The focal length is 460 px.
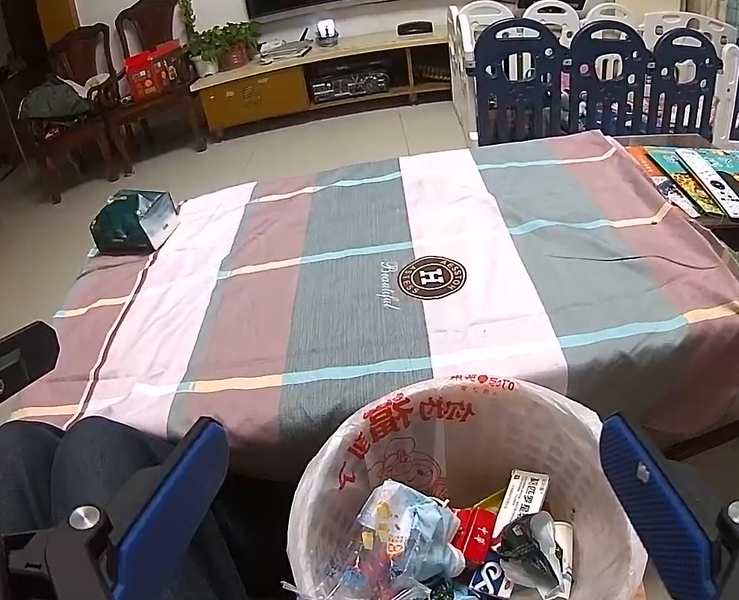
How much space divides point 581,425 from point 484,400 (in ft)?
0.313

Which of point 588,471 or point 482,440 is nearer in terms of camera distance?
point 588,471

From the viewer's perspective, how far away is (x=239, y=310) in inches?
22.24

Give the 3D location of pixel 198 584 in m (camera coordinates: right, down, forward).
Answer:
(-0.144, 0.228, 0.301)

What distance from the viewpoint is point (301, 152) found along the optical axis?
2183 millimetres

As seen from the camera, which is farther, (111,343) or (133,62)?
(133,62)

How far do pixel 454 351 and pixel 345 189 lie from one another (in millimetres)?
402

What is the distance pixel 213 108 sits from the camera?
236.2 centimetres

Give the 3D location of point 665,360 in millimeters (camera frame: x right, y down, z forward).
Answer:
(307, 65, 406)

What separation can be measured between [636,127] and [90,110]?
298.1cm

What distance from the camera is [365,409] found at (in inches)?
16.00

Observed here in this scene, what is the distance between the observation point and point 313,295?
0.562 m

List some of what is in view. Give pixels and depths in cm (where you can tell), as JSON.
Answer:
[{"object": "counter", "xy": [350, 283], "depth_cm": 57.0}, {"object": "waste basket", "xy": [589, 447]}]

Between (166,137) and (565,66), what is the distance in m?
2.509

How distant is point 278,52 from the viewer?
2.359m

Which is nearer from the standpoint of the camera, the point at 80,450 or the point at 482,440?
the point at 80,450

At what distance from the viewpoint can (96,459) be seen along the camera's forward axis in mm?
330

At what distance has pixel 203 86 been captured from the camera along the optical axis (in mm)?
2252
